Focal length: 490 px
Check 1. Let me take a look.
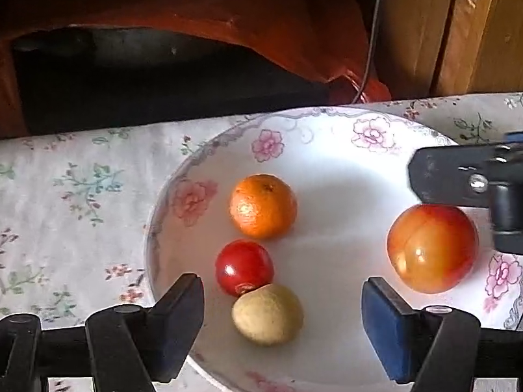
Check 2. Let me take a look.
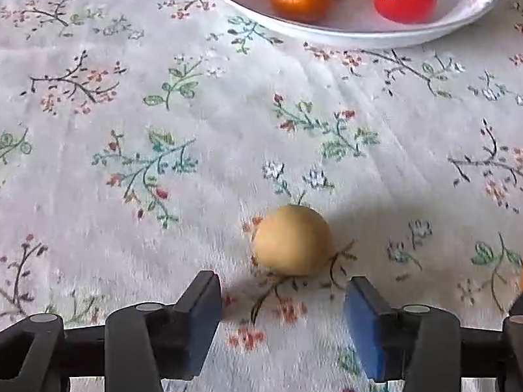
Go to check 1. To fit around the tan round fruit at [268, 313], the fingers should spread three centimetres.
